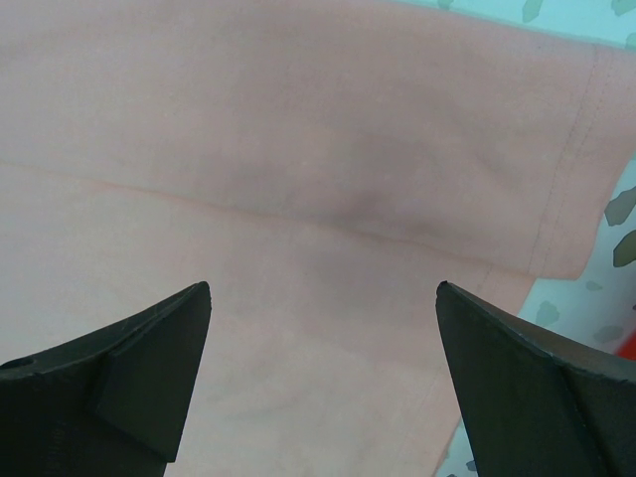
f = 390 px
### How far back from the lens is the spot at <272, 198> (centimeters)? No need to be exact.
20 cm

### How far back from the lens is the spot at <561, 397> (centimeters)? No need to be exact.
7 cm

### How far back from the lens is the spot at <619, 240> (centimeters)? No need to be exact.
19 cm

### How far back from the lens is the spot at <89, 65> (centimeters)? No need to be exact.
19 cm

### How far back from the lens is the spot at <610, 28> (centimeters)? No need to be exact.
16 cm

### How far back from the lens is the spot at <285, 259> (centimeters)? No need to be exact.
22 cm

